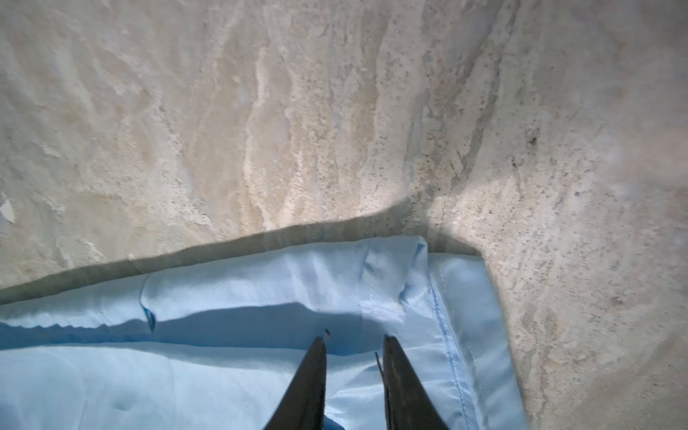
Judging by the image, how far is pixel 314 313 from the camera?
5.57 inches

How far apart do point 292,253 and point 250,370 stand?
7.0cm

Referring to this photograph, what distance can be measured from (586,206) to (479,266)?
0.056m

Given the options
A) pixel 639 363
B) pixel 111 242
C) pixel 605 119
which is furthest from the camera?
pixel 111 242

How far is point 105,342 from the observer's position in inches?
7.03

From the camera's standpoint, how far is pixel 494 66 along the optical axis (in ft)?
0.353

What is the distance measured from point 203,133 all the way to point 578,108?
0.192 m

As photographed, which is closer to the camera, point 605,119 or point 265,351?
point 605,119

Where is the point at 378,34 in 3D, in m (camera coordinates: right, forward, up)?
(0.011, 0.112, 0.077)

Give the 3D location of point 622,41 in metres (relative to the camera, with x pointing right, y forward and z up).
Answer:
(0.108, 0.097, 0.064)

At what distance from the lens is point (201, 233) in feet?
0.545

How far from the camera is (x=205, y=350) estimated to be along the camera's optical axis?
0.155 m

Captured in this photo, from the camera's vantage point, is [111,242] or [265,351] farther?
[111,242]

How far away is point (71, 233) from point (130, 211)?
0.068m

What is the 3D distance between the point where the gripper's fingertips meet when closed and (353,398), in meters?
0.103

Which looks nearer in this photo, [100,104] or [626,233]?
[626,233]

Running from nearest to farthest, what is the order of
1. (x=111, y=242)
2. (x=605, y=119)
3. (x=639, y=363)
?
1. (x=605, y=119)
2. (x=639, y=363)
3. (x=111, y=242)

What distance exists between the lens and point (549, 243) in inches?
4.97

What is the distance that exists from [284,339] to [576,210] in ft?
0.562

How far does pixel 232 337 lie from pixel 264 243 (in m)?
0.059

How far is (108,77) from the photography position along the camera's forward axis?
14.4 centimetres

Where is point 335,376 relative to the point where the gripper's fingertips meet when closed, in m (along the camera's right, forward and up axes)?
(-0.009, 0.042, -0.037)

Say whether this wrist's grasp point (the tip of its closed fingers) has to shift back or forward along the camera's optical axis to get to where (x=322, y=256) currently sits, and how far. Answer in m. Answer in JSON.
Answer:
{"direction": "forward", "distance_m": 0.043}

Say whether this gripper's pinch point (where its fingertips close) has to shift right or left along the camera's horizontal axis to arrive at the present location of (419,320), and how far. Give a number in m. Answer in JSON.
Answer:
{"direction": "right", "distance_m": 0.038}

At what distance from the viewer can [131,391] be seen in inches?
7.07

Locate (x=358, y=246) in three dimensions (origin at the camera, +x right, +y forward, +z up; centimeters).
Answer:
(0.3, 13.4, -1.8)

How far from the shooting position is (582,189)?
0.380ft
